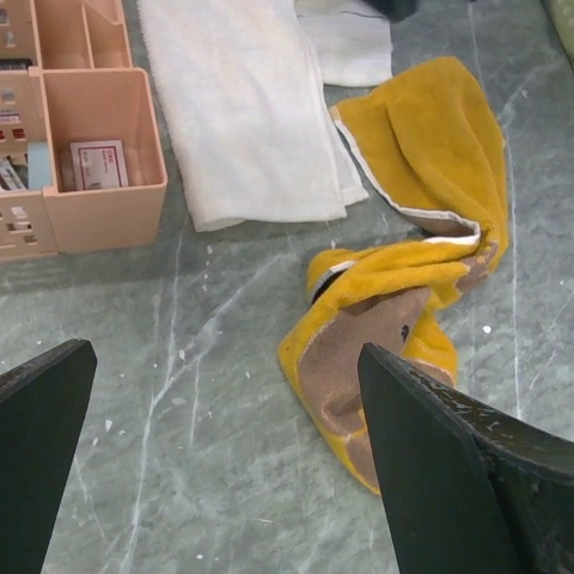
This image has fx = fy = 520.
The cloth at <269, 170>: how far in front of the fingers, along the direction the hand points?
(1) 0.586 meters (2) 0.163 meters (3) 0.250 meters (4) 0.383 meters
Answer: 3
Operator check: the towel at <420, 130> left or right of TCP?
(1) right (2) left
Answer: 1
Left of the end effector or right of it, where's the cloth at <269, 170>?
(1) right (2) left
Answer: 1
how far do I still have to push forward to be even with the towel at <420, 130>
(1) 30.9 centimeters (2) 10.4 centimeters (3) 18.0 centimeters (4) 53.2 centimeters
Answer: 1
